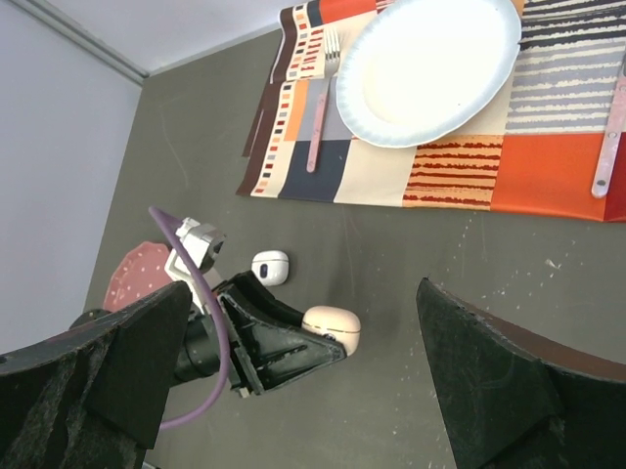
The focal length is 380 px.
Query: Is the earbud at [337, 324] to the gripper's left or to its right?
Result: right
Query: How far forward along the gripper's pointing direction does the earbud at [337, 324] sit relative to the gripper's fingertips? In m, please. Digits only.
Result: 0.079
